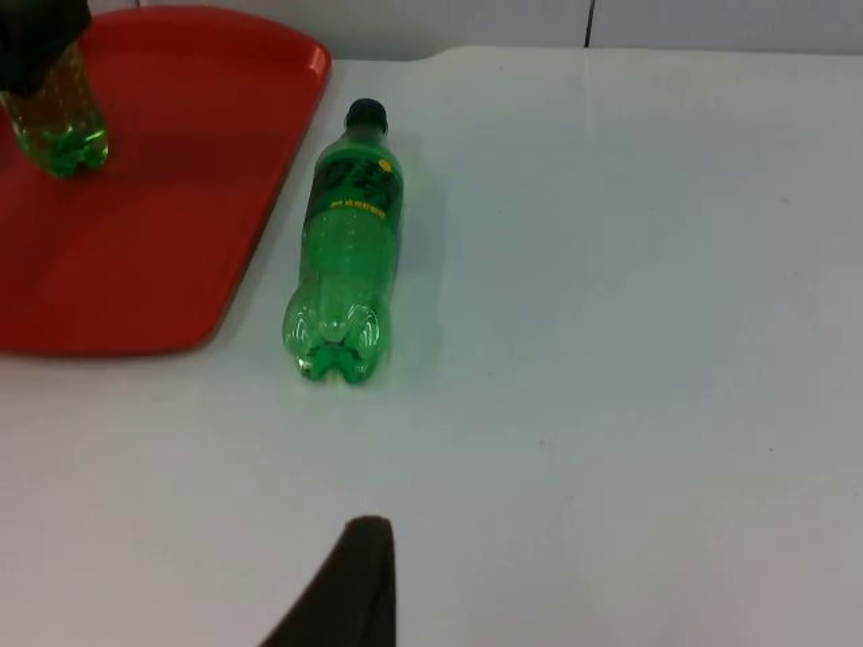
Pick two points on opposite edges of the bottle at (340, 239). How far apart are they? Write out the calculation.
True span: about 5.9 cm
Edge pixels: (303, 236), (397, 245)
Span in the image = sqrt((397 - 303)^2 + (245 - 236)^2) = 94 px
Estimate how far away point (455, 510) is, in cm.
43.4
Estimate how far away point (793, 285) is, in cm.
53.8
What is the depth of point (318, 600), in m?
0.09
